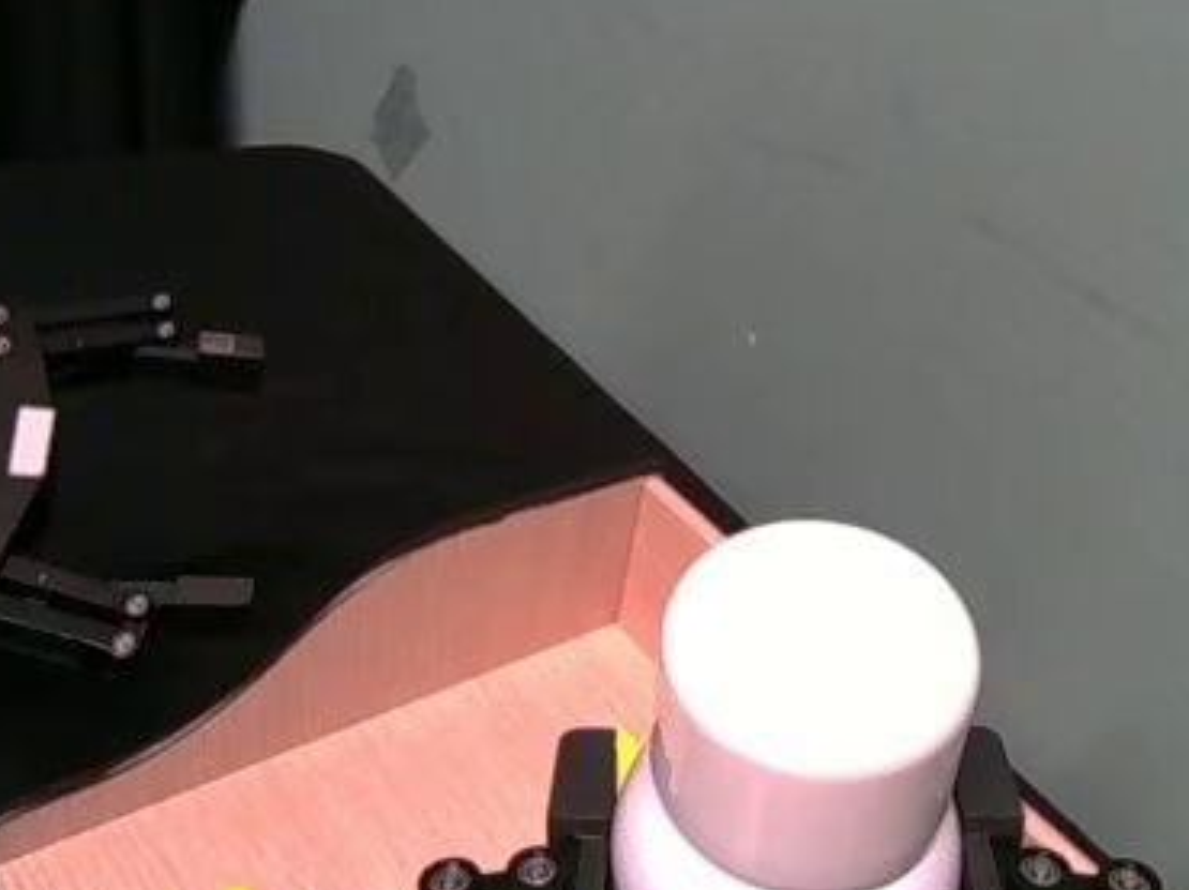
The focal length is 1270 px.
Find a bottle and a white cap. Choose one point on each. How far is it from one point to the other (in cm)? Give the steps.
Bottle: at (782, 853), depth: about 12.9 cm
White cap: at (817, 660), depth: about 13.2 cm
Difference across the image: about 2.0 cm
Depth difference = 13.2 - 12.9 = 0.3 cm
Straight-line distance = sqrt(difference across the image^2 + depth difference^2) = sqrt(2.0^2 + 0.3^2) = 2.0 cm
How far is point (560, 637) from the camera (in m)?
0.367
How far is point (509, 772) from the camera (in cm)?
32.6
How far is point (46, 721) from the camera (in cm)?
41.1
